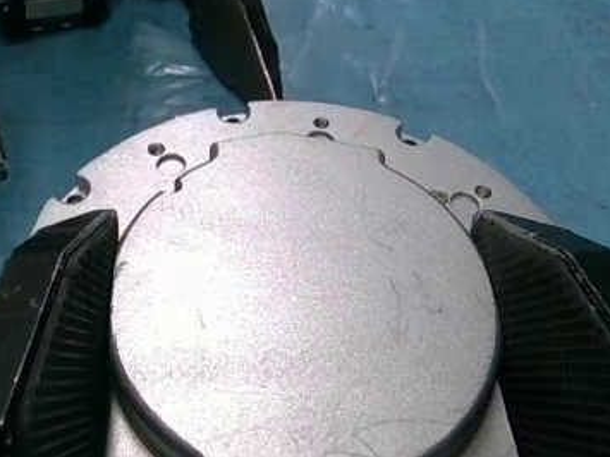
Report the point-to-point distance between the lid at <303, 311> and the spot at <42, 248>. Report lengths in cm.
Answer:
3.4 cm.
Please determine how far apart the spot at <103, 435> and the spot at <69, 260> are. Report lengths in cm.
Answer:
2.1 cm.
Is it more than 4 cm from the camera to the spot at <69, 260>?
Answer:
Yes.
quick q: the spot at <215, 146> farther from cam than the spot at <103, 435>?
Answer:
Yes.
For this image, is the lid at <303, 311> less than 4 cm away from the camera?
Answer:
No.
